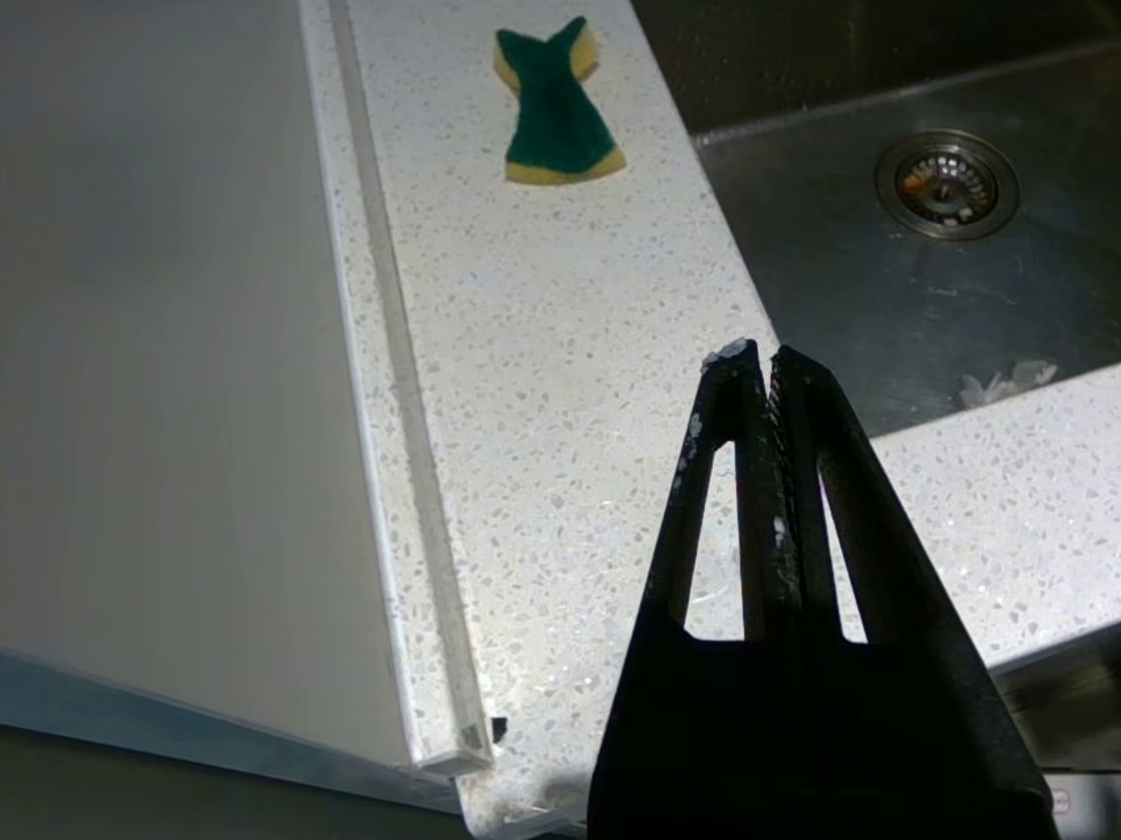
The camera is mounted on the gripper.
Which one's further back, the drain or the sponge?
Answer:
drain
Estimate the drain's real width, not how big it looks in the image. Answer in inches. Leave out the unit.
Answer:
4.5
